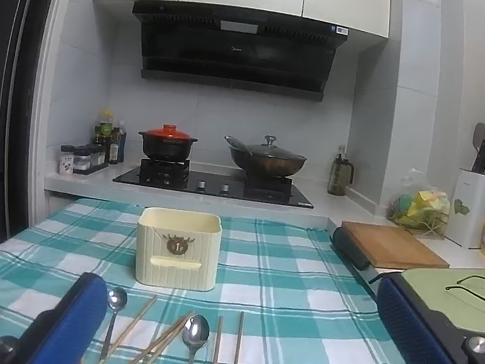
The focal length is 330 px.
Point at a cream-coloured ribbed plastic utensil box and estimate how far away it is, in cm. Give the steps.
Location: (177, 242)
Opposite edges: (137, 244), (218, 254)
Apparent span = sqrt((218 - 137)^2 + (254 - 244)^2) = 82 px
Real span: about 15.2 cm
Distance from the camera = focal length * real span / apparent span = 330 * 15.2 / 82 = 61.2 cm
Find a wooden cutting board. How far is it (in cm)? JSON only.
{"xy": [389, 247], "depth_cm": 74.3}
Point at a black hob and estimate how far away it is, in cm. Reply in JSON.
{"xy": [159, 175], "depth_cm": 127.3}
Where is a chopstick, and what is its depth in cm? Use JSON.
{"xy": [150, 302], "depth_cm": 52.0}
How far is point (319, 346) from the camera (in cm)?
46.3
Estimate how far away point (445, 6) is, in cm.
98.6
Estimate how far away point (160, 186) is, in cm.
115.0
